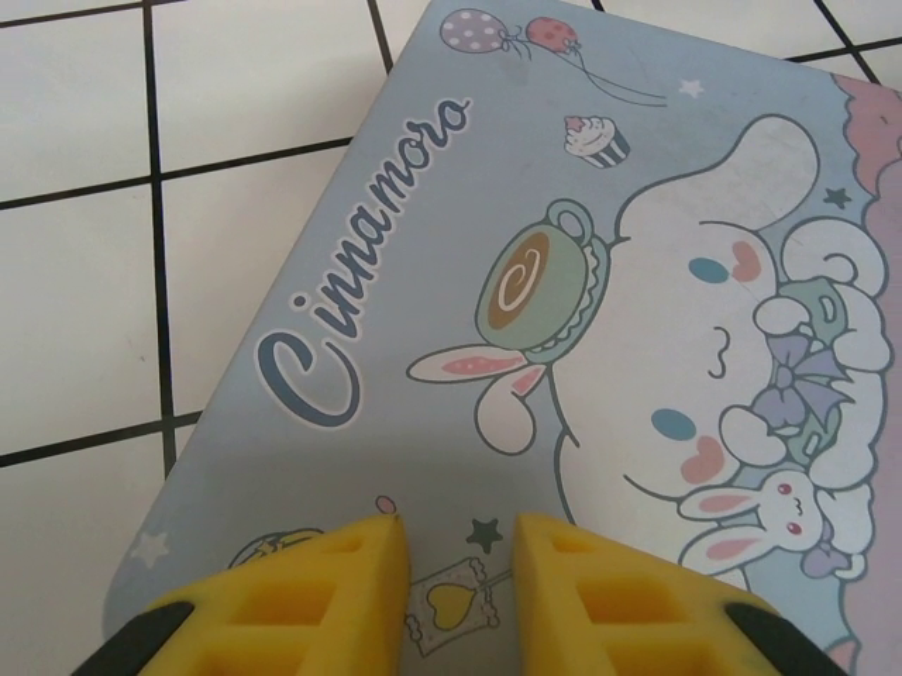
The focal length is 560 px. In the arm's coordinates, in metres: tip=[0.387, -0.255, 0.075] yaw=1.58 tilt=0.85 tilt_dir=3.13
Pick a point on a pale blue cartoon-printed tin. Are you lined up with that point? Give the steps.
Pale blue cartoon-printed tin: pixel (422, 280)
Going straight down, the gripper lands at: (456, 544)
Gap right in the image ≈ -0.007 m
Gap up in the image ≈ 0.049 m
Image right, in the arm's axes = (cos(yaw), sin(yaw)) = (cos(1.58), sin(1.58)) = (-0.009, 1.000)
Image up, in the arm's axes = (-sin(yaw), cos(yaw)) = (-1.000, -0.009)
Move = gap right × image right + gap up × image up = -0.007 × (-0.009, 1.000) + 0.049 × (-1.000, -0.009) = (-0.049, -0.007) m
Target = tip + move = (0.387, -0.255) + (-0.049, -0.007) = (0.338, -0.262) m
Length of the move = √((-0.049)² + (-0.007)²) = 0.049 m
Lined up (within 0.02 m)? 0.049 ≥ 0.02, so no
